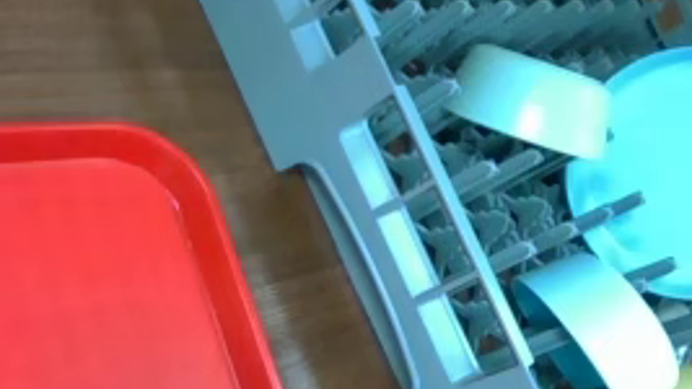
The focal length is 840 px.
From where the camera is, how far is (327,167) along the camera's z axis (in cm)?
47.3

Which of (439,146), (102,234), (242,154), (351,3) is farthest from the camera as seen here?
(439,146)

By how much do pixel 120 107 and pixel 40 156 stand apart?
0.059 meters

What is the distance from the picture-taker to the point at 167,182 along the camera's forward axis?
1.457 ft

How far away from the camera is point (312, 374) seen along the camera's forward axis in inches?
18.02

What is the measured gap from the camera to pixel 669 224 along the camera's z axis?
1.955 feet

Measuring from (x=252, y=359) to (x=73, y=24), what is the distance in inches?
7.73

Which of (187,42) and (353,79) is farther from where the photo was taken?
(187,42)

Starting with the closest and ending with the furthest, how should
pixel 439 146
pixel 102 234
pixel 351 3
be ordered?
pixel 102 234 < pixel 351 3 < pixel 439 146

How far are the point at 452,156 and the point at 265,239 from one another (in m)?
0.162

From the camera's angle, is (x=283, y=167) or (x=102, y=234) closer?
(x=102, y=234)

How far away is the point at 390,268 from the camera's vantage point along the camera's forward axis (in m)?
0.455

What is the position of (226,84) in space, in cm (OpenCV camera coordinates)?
(-6.8, -6.4, 50.5)

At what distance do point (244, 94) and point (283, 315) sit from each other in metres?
0.133

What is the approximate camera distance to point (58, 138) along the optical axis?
0.407 m

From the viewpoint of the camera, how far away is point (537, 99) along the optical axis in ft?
1.649

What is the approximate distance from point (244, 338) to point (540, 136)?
0.695 ft

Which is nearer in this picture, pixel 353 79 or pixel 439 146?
pixel 353 79

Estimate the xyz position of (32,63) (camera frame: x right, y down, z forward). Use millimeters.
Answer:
(-151, -63, 432)

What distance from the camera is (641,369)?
1.469 ft

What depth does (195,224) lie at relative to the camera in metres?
0.441

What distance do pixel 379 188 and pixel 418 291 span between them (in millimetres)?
60

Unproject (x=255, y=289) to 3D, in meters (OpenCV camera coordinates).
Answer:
(-0.047, 0.051, 0.458)
